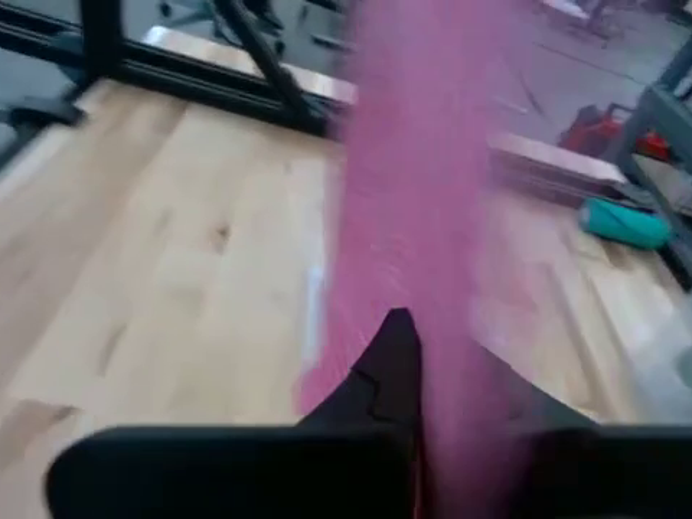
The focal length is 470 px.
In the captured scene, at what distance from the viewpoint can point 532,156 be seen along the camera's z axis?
69.5 centimetres

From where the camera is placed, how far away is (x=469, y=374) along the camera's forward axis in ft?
0.23

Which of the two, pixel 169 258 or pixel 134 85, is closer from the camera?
pixel 169 258

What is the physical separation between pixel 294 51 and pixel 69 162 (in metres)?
2.65

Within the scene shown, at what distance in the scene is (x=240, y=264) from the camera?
39.0 cm

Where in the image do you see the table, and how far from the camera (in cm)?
(198, 247), 39.1 cm

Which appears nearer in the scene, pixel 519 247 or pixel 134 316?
pixel 134 316

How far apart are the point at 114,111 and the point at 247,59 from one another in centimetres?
23.3

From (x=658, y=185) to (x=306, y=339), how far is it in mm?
1889

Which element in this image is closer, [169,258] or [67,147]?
[169,258]

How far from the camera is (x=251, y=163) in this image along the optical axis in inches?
19.52

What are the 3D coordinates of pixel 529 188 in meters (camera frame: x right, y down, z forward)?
(0.255, -0.099, 0.628)

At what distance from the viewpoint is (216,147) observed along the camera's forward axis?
1.640 feet

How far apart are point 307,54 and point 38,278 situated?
279.3 cm

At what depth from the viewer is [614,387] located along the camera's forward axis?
1.324 feet

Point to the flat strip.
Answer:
[417, 312]

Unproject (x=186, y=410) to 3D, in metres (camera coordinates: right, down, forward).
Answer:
(-0.098, 0.093, 0.292)

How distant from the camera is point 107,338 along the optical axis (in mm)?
311

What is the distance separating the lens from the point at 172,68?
1.875 ft
